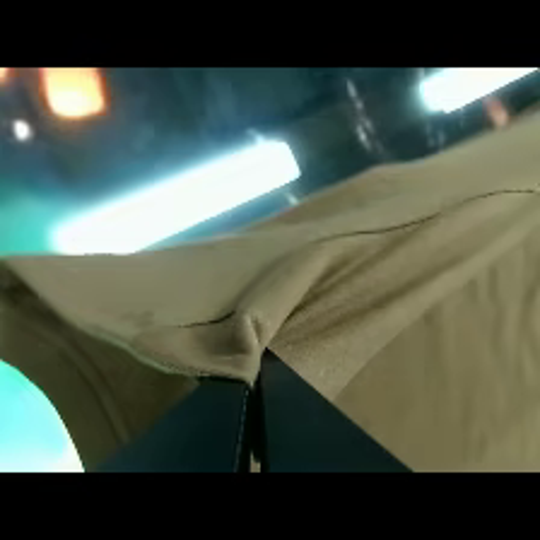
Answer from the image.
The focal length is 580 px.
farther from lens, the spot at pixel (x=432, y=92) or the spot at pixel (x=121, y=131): spot at pixel (x=432, y=92)
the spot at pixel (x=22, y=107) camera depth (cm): 29.8
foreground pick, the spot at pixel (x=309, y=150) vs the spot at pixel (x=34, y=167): spot at pixel (x=34, y=167)
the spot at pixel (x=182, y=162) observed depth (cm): 32.7
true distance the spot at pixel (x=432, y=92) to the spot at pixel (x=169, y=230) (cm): 22.0
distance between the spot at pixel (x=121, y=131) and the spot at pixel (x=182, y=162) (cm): 3.7
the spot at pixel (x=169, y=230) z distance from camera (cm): 31.9
